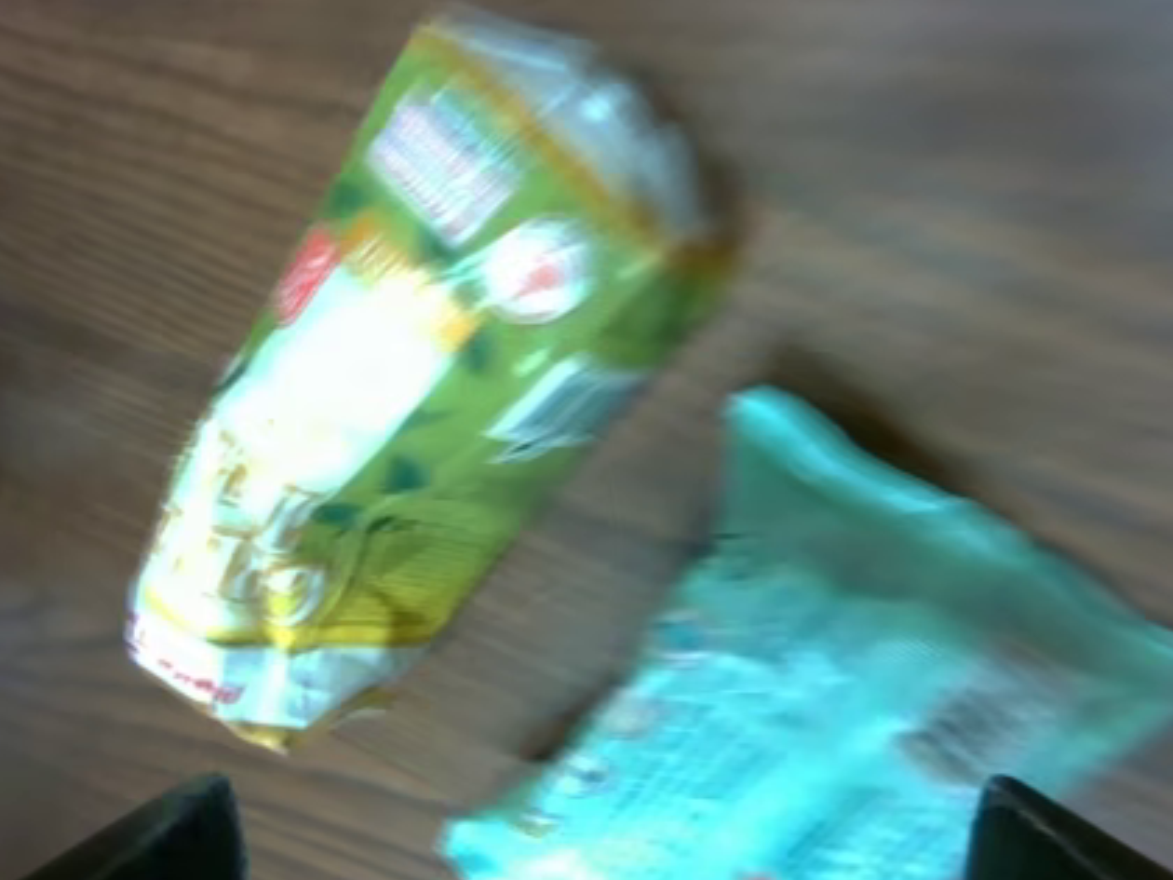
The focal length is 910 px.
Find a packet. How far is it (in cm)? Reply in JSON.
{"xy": [506, 269], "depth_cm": 13.3}
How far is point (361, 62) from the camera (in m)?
0.18
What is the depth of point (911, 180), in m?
0.15
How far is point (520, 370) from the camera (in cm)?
14.2
